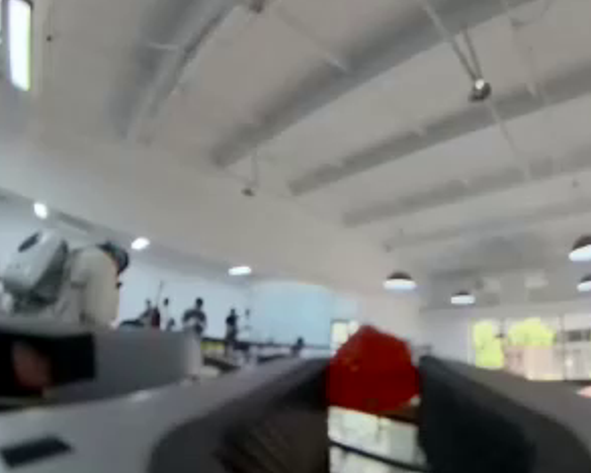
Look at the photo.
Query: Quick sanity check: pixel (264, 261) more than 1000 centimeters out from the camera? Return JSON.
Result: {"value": false}
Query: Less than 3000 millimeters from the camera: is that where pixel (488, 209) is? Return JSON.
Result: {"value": false}
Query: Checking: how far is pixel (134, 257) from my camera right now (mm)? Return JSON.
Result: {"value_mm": 4821}
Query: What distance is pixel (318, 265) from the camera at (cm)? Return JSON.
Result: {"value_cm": 548.9}
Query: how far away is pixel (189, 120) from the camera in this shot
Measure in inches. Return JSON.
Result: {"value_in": 151.0}
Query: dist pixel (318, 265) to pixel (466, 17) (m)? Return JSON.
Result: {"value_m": 4.443}
